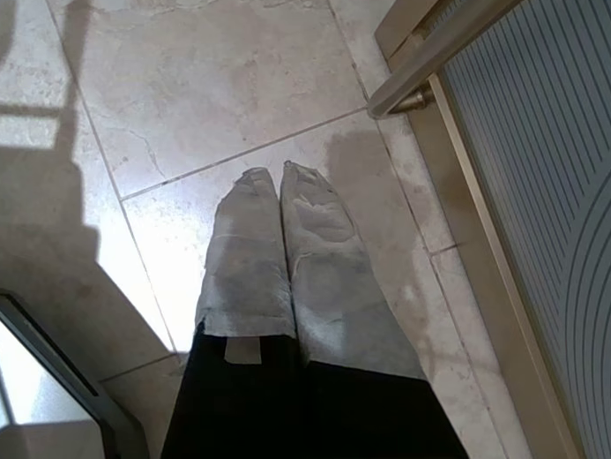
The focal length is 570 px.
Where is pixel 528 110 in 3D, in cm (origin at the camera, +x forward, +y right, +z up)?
(49.1, 18.4, 9.8)

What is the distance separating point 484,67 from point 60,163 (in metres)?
0.476

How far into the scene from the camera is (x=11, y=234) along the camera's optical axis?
0.656 m

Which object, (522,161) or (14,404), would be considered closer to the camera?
(14,404)

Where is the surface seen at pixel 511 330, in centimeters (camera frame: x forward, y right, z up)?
(67.4, 23.1, -11.2)

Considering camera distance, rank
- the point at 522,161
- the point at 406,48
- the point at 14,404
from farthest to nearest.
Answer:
the point at 406,48 > the point at 522,161 > the point at 14,404

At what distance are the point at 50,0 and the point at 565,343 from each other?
0.682 metres

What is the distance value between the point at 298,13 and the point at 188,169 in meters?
0.233

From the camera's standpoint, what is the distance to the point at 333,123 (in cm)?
70.4

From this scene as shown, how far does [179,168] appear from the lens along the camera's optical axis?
2.236 feet

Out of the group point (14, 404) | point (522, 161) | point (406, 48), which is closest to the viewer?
point (14, 404)

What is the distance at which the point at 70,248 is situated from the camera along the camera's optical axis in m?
0.665

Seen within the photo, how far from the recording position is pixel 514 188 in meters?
0.560

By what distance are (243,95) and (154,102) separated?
0.355 ft

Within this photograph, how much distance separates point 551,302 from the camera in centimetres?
58.1

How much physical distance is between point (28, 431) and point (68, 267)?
10.28 inches

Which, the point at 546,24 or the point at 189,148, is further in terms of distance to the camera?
the point at 189,148

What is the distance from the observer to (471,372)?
2.401 feet

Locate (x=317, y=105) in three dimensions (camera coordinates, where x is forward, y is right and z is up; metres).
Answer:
(0.701, 0.019, 0.151)

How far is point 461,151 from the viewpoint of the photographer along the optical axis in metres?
0.612

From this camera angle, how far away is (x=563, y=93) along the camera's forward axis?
44.2 cm

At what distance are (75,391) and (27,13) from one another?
0.467 meters
